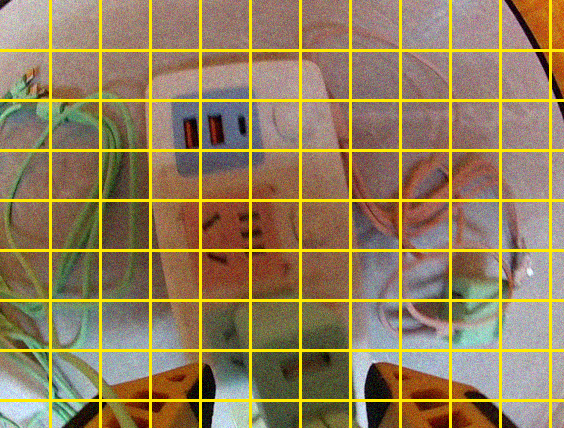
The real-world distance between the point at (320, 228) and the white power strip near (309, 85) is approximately 6.1 centimeters.
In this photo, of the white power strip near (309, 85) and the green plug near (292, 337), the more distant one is the white power strip.
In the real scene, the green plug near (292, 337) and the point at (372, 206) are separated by 10.1 centimeters, point to point.
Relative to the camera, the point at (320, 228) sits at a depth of 11.4 centimeters.
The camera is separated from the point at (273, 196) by 11.1 centimeters.
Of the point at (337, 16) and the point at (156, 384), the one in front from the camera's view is the point at (156, 384).
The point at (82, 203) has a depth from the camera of 12.2 centimeters.
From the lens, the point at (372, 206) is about 15.0 centimeters away.
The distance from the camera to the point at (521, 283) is 18.3 centimeters.
